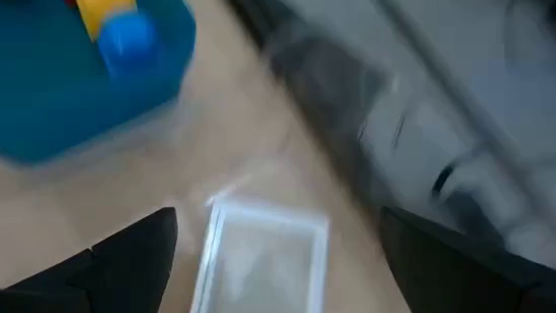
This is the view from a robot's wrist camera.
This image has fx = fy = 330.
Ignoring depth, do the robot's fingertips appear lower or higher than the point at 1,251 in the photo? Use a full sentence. In the photo, the robot's fingertips appear higher than the point at 1,251.
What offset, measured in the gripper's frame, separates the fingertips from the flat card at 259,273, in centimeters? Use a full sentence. The displacement from the fingertips to the flat card at 259,273 in the end-effector frame is 0.3 centimetres to the left, 6.0 centimetres down and 4.6 centimetres forward.
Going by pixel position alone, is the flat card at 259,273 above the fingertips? No.
